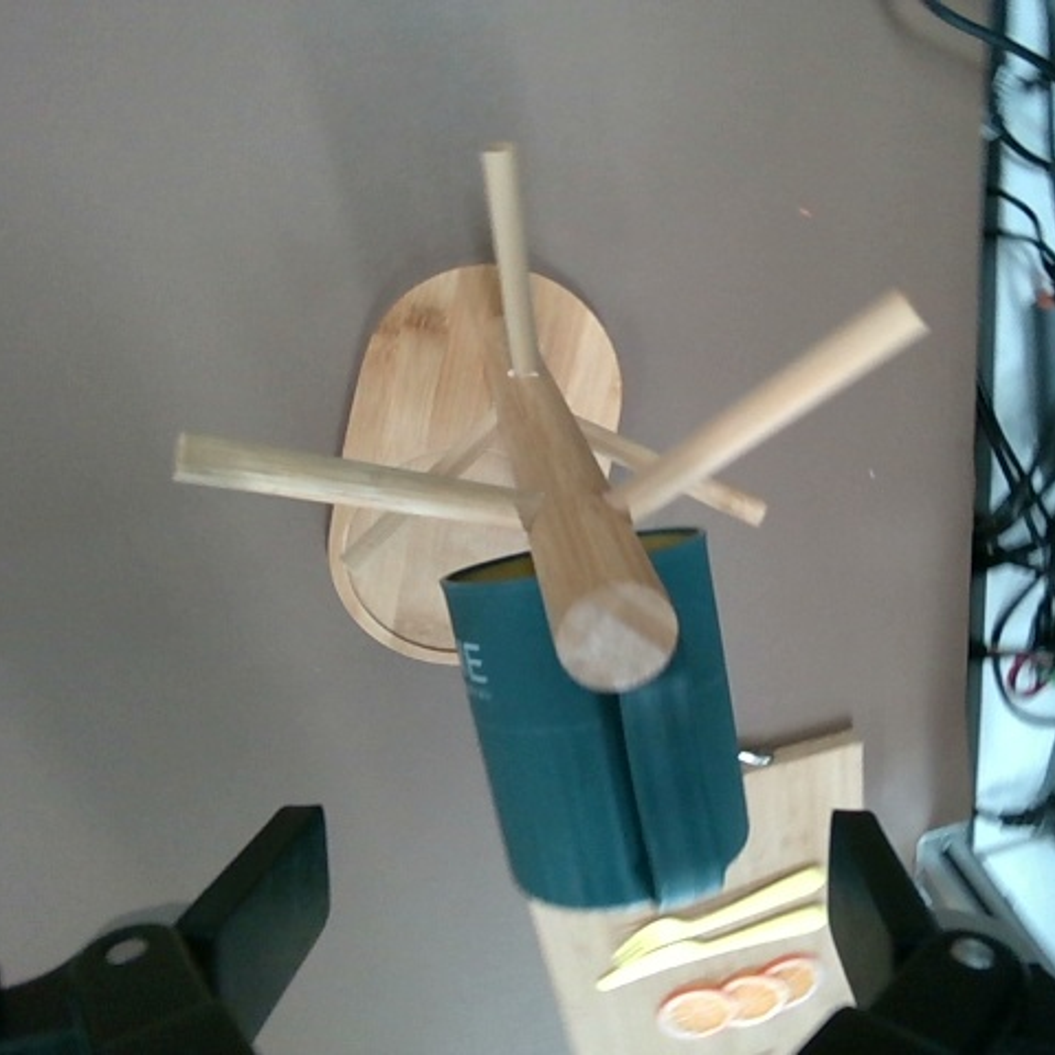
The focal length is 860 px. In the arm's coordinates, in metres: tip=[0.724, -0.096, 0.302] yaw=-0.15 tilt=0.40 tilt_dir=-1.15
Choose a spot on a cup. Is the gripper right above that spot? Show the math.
Cup: pixel (561, 770)
Going straight down, the gripper lands at: (535, 684)
Offset right in the picture ≈ 0.004 m
Offset up in the picture ≈ -0.022 m
Picture right, in the arm's axes = (cos(yaw), sin(yaw)) = (cos(-0.15), sin(-0.15)) = (0.989, -0.149)
Picture up, in the arm's axes = (-sin(yaw), cos(yaw)) = (0.149, 0.989)
Move = offset right * picture right + offset up * picture up = 0.004 * (0.989, -0.149) + (-0.022) * (0.149, 0.989) = (0.001, -0.022) m
New position = tip + move = (0.724, -0.096) + (0.001, -0.022) = (0.725, -0.118) m
Distance to move = sqrt(0.001^2 + (-0.022)^2) = 0.022 m
Lined up (within 0.02 m)? 0.022 >= 0.02, so no
